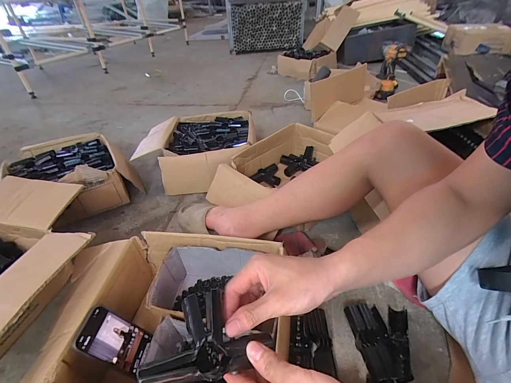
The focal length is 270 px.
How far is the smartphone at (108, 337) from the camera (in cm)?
45.3
